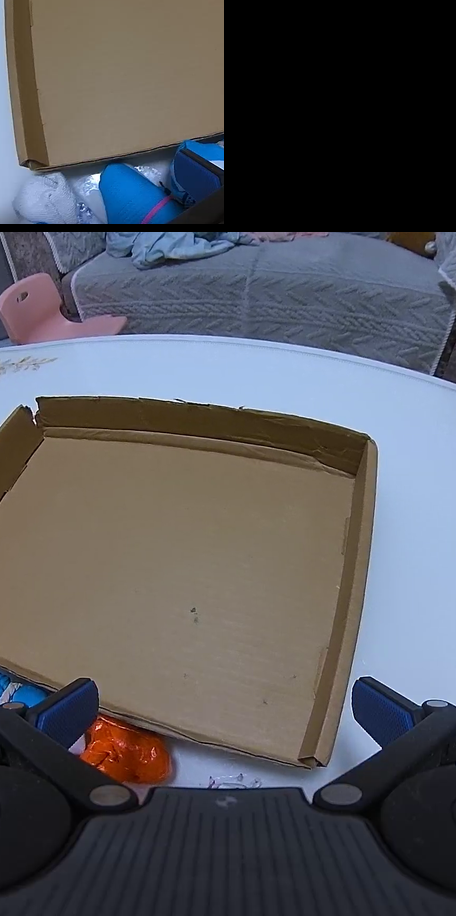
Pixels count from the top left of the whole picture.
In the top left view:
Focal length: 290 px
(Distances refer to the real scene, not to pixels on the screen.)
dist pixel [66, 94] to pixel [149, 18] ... 4.2 inches.
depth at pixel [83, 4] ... 10.5 inches.
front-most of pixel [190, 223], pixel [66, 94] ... Pixel [190, 223].
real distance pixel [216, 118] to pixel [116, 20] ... 5.0 inches.
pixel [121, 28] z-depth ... 10.3 inches.
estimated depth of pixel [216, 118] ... 9.4 inches.
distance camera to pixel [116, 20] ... 10.4 inches.
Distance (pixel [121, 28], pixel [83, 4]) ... 1.8 inches.
